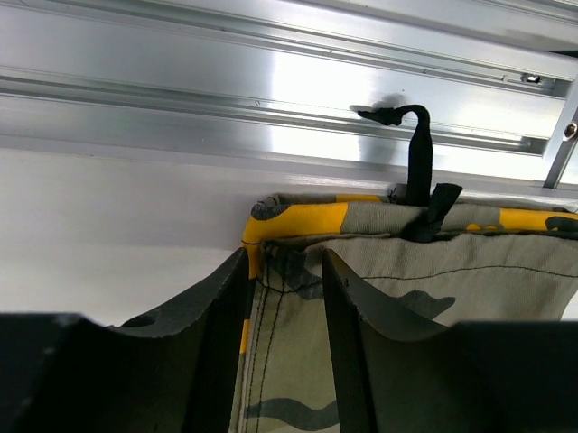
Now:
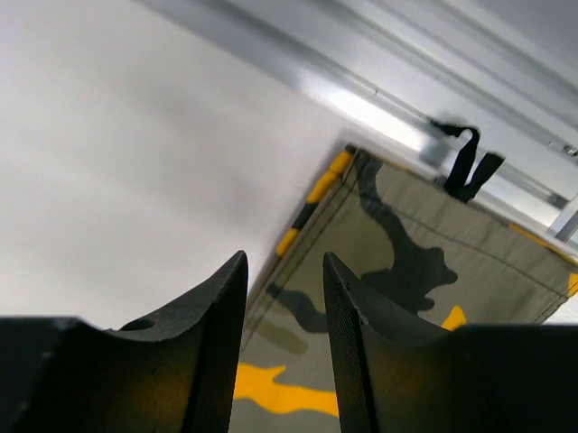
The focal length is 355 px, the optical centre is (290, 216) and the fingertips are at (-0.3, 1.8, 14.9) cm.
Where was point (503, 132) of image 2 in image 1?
[446, 91]
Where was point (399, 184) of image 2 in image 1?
[339, 248]
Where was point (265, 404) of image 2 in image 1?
out of view
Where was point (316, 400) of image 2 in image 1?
out of view
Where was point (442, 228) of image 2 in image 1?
[411, 273]
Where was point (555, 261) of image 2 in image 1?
[573, 247]
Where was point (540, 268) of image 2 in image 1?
[554, 260]
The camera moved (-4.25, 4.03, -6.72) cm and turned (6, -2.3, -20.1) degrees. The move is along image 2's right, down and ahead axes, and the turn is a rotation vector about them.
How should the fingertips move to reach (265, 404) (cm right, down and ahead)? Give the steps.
In image 1: out of view, so can't triangulate
Depth ≈ 27.0 cm
Right of the camera ≈ -1.9 cm
Down from the camera ≈ 14.5 cm
From the fingertips = (right, down, depth) - fingertips = (-1.9, 14.5, 27.0) - (-0.3, 1.8, 14.9) = (-1.6, 12.7, 12.1) cm
Between the fingers? no
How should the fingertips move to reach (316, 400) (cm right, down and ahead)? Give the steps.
In image 1: out of view, so can't triangulate
Depth ≈ 27.0 cm
Right of the camera ≈ 2.0 cm
Down from the camera ≈ 14.2 cm
From the fingertips = (right, down, depth) - fingertips = (2.0, 14.2, 27.0) - (-0.3, 1.8, 14.9) = (2.3, 12.4, 12.1) cm
Between the fingers? no
